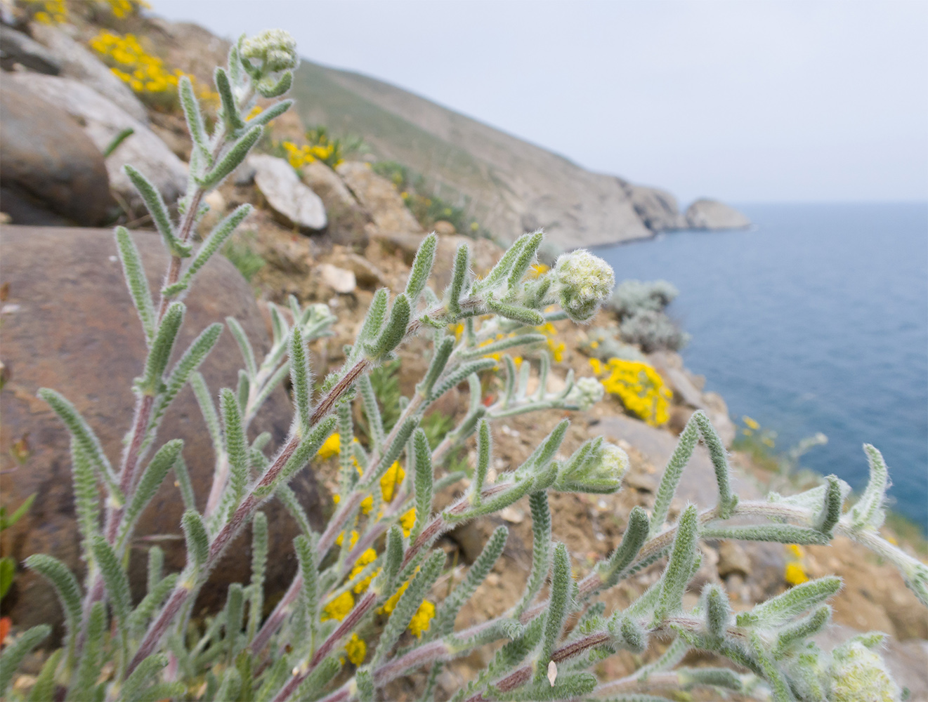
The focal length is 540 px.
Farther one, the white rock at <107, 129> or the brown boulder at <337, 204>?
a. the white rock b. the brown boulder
b.
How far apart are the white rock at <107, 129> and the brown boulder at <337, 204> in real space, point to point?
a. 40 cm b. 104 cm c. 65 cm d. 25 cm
a.
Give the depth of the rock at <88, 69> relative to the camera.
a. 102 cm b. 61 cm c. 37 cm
a.
